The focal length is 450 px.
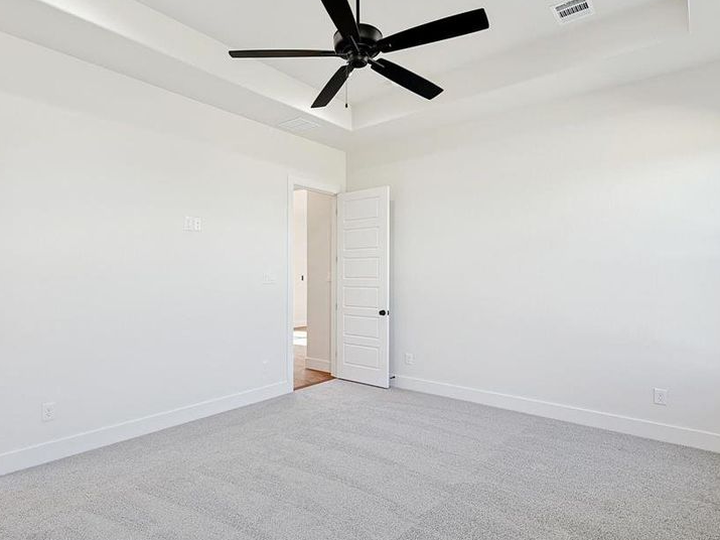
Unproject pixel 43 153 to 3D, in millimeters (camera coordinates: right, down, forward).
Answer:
(-2211, -811, 3093)

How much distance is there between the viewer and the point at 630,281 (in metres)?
3.83

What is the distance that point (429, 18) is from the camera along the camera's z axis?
132 inches

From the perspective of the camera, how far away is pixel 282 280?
16.2ft

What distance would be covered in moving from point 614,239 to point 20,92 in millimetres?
4641

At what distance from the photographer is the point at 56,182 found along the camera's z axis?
10.4 feet

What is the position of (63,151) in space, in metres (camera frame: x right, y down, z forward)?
(-2.14, -0.85, 3.20)

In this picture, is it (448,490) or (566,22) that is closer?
(448,490)

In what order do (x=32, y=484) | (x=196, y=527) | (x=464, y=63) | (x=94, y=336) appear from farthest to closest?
(x=464, y=63) → (x=94, y=336) → (x=32, y=484) → (x=196, y=527)

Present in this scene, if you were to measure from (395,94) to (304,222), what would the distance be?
659 cm

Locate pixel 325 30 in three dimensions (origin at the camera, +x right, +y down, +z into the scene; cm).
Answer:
(-27, -182, 347)

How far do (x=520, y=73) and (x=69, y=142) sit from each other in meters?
3.55

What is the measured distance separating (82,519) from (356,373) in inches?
135

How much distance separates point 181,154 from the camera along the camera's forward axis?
398 centimetres

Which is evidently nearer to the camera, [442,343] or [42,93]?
[42,93]

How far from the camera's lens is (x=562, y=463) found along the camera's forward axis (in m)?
3.18

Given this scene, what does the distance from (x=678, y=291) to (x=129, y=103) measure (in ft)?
15.1

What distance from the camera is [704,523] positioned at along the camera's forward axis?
2448mm

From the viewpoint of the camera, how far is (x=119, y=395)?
3.50m

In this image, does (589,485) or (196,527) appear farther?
(589,485)

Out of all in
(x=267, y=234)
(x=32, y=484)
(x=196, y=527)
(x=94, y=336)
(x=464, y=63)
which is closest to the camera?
(x=196, y=527)

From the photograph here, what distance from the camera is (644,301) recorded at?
376cm

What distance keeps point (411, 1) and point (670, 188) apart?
2476 mm
